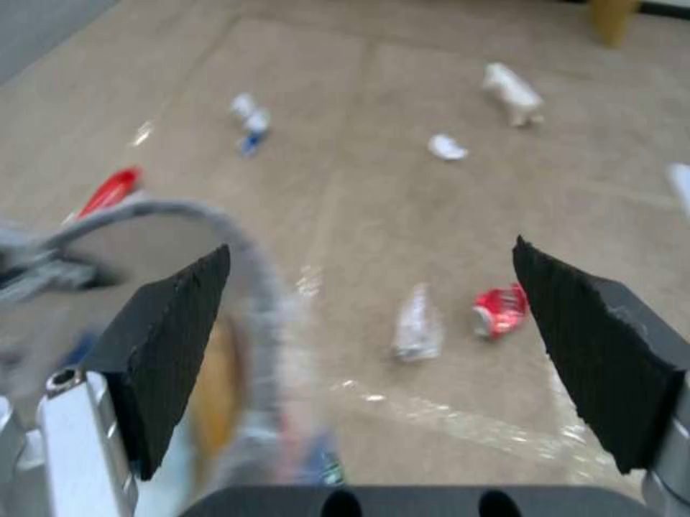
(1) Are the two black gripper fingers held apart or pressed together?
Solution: The two black gripper fingers are held apart.
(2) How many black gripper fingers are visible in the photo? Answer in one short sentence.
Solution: There are two black gripper fingers.
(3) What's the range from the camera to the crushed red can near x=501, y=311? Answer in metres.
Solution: 0.738
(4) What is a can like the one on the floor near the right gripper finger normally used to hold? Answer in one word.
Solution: Drink
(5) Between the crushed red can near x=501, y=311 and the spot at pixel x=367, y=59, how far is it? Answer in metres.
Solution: 1.015
